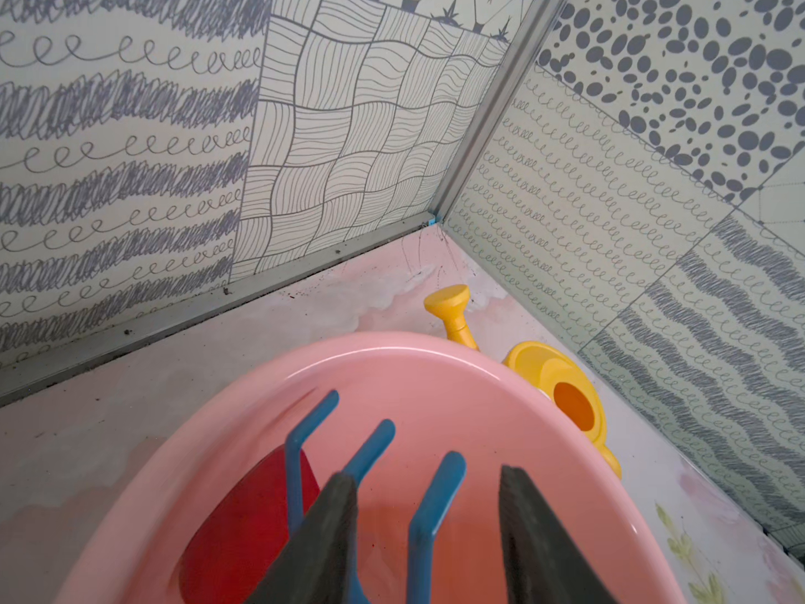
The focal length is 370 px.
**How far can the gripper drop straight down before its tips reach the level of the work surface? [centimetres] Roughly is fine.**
approximately 22 cm

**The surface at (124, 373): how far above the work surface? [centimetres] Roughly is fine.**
approximately 0 cm

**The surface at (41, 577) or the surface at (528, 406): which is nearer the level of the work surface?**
the surface at (41, 577)

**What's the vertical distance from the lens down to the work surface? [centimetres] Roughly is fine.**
approximately 31 cm

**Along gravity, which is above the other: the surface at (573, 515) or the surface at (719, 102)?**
the surface at (719, 102)

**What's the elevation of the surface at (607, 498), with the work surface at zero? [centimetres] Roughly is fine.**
approximately 18 cm

